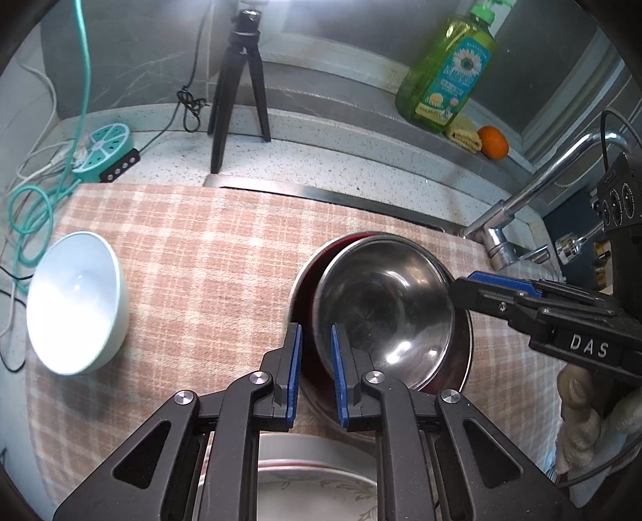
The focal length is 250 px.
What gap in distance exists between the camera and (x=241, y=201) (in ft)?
0.796

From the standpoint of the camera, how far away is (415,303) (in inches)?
6.82

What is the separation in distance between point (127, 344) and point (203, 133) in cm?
32.2

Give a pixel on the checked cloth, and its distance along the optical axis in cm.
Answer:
(200, 248), 21.1 cm

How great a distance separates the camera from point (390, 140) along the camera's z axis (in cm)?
34.6

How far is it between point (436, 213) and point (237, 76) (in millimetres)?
355

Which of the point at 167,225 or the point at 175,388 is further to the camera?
the point at 167,225

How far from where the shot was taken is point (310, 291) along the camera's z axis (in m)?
0.139

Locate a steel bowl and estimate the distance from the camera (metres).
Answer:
(381,304), 0.167 metres

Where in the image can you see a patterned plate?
(317,488)

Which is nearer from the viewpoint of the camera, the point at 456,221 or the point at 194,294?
the point at 194,294

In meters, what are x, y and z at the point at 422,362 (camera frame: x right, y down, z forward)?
(0.077, 0.069, 0.157)

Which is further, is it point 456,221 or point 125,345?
point 456,221

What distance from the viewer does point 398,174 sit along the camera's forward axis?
386 millimetres

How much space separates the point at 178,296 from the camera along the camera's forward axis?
188 millimetres

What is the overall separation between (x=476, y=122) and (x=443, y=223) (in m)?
0.288

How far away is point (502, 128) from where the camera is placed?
41.9cm

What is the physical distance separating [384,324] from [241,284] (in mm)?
123

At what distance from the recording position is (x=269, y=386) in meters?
0.076

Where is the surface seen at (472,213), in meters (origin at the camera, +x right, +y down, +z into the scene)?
(0.306, -0.105, 0.409)
